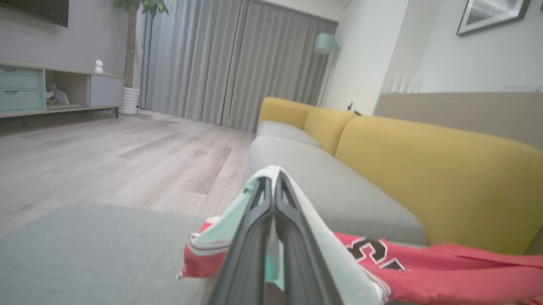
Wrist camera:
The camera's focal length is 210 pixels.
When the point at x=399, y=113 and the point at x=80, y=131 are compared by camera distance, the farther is the point at x=80, y=131.
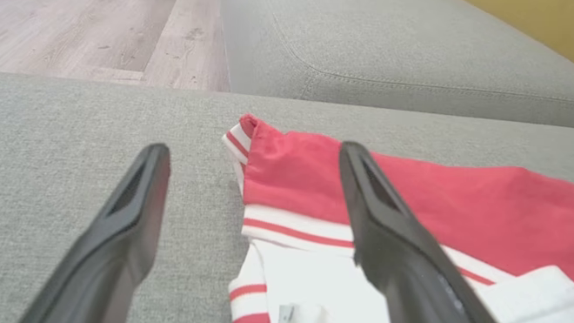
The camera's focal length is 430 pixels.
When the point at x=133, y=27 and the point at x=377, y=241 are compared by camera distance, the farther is the point at x=133, y=27.
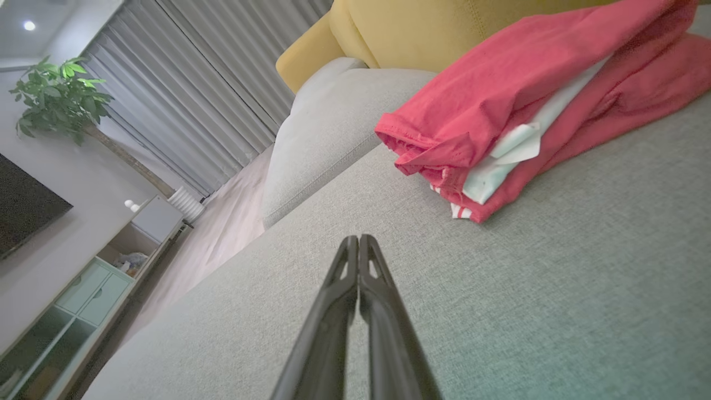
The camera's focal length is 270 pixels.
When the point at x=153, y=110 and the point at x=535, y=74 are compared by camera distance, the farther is the point at x=153, y=110.
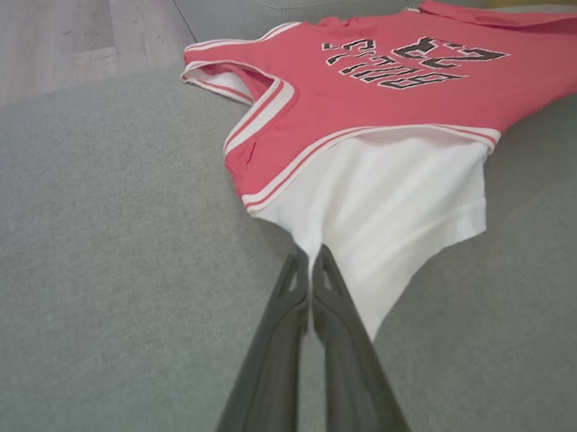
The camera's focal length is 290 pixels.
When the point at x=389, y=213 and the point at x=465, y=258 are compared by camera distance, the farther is the point at x=465, y=258.
